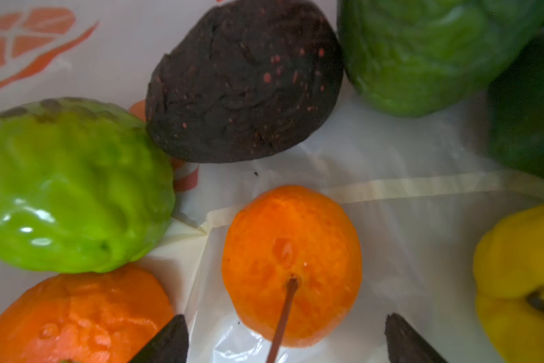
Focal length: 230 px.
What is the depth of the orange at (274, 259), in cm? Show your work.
True span: about 5.6 cm
Opposite edges: (225, 241), (358, 290)
Span in the image = sqrt((358 - 225)^2 + (290 - 241)^2) = 142 px
Distance = focal length * true span / span in the image = 230 * 5.6 / 142 = 9.1 cm
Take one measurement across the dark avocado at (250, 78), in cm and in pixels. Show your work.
True span: about 8.0 cm
Opposite edges: (146, 115), (339, 47)
Span in the image = sqrt((339 - 146)^2 + (115 - 47)^2) = 205 px
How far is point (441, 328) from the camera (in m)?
0.11
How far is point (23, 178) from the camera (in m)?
0.08
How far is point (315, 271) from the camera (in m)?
0.08
